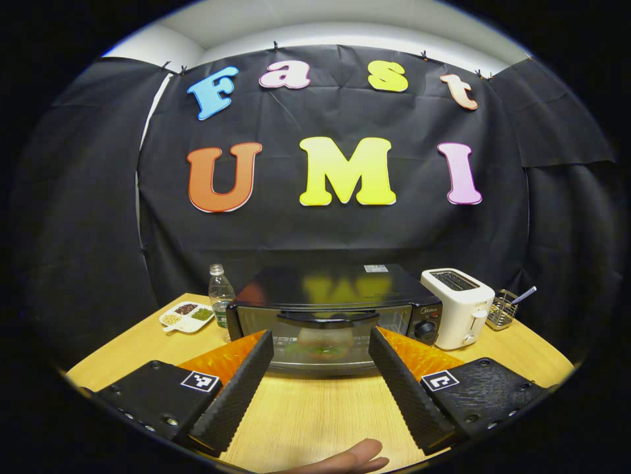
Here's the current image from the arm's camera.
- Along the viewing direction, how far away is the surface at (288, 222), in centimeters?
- approximately 68.2 centimetres
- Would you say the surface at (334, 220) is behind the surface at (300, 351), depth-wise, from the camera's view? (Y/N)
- Y
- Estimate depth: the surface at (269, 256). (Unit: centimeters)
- approximately 69.0 centimetres
